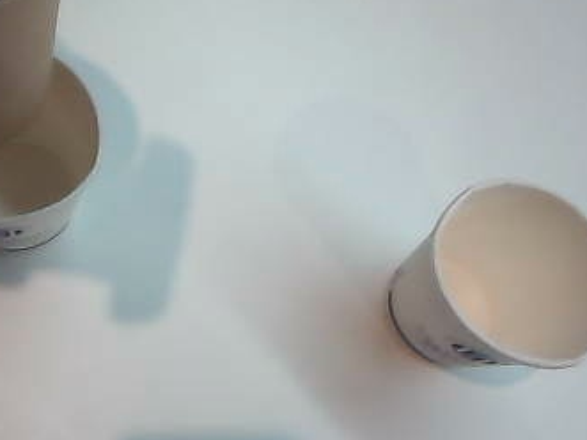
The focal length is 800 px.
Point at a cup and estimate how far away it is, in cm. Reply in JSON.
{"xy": [511, 279], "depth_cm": 37.8}
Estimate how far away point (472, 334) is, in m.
0.298
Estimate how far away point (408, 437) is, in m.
0.364
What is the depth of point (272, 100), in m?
0.416
